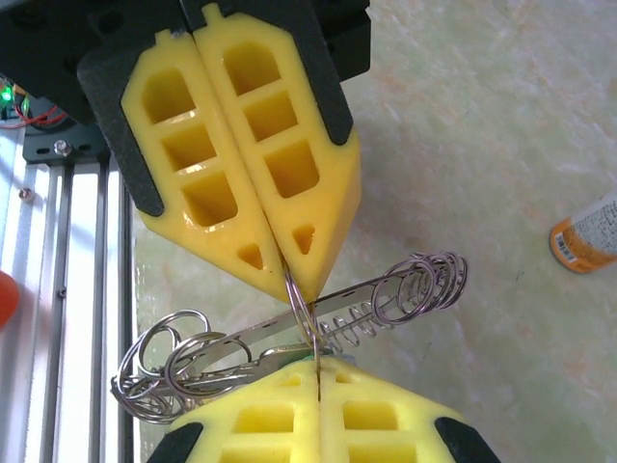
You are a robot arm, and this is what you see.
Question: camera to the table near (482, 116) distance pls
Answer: About 421 millimeters

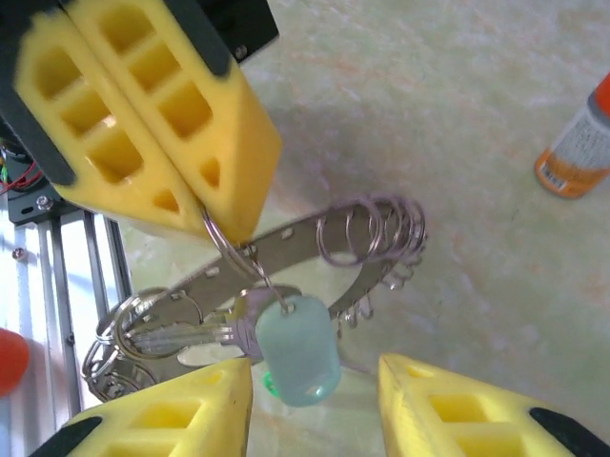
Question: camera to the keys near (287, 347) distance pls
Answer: About 103 millimeters

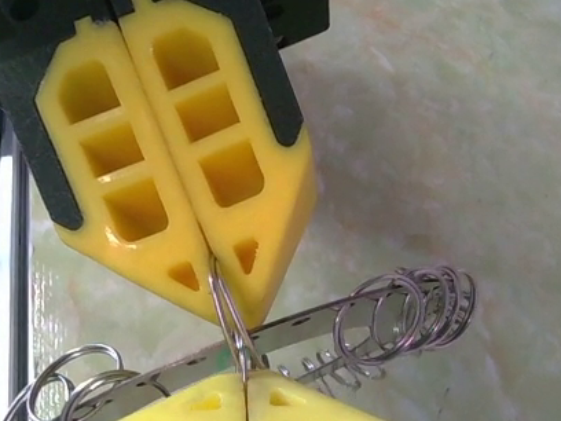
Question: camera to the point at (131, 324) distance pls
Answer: About 308 millimeters

